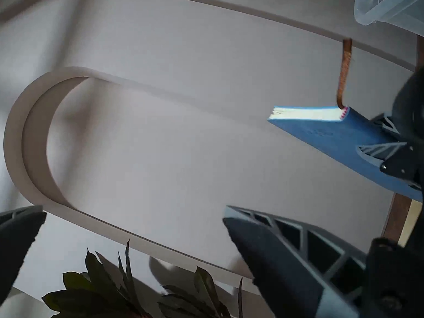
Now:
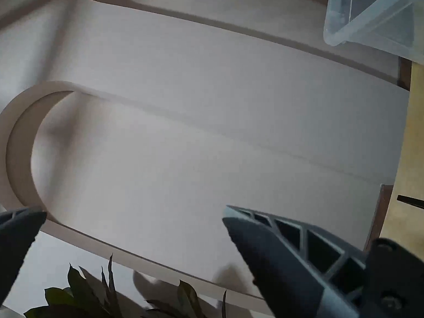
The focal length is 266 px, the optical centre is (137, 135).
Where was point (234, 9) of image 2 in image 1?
out of view
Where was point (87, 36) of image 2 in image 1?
[102, 21]
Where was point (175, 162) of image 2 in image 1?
[191, 149]
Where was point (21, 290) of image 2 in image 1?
[38, 275]
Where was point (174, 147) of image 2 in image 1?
[191, 134]
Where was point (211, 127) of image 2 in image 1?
[228, 113]
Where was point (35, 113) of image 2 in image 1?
[51, 100]
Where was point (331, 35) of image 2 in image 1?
[362, 14]
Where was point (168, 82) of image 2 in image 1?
[185, 67]
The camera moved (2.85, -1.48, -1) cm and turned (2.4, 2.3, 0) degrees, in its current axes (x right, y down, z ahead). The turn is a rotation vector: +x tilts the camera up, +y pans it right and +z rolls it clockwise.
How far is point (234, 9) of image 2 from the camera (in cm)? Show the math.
In image 1: out of view, so can't triangulate
Depth by eye: about 154.3 cm
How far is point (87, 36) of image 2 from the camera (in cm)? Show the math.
In image 1: (102, 21)
Lens distortion: small
Corrected for the turn = (102, 21) rotated by (-2.4, -2.3, 0) degrees = (92, 33)
Parallax in x = 92 - 87 = 5 px, too small to triangulate
Depth by eye: about 145.4 cm
